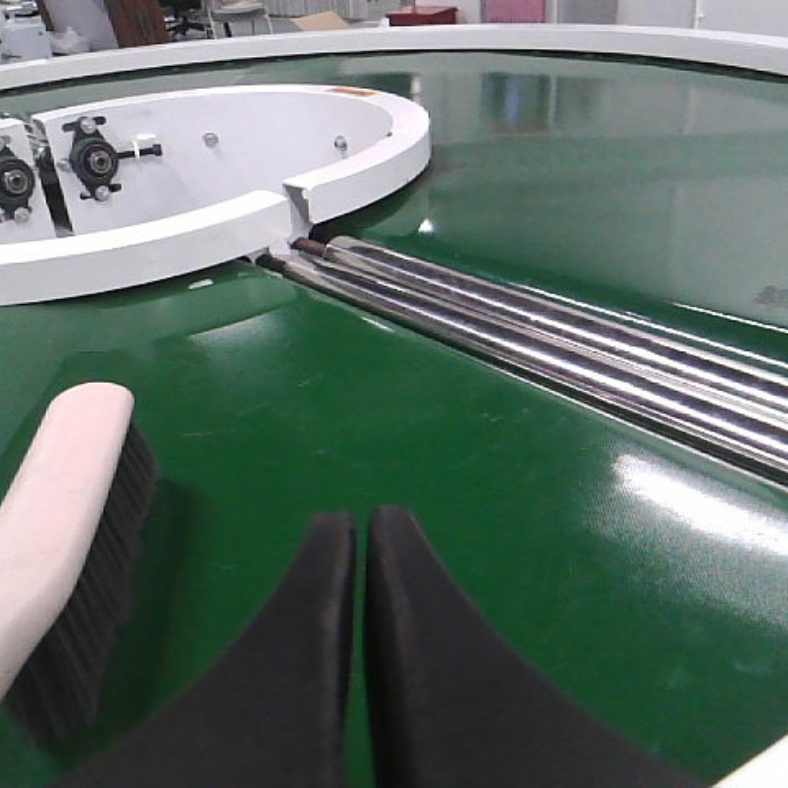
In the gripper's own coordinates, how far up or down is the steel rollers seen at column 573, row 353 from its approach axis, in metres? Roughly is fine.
down 0.09 m

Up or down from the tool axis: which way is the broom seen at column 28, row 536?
down

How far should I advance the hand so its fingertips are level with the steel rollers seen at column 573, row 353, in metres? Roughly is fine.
~0.34 m

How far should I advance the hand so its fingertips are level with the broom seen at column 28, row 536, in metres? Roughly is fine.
~0.13 m

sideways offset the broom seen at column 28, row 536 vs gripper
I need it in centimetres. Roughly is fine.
left 11 cm

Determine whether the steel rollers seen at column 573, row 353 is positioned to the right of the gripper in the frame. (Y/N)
Y

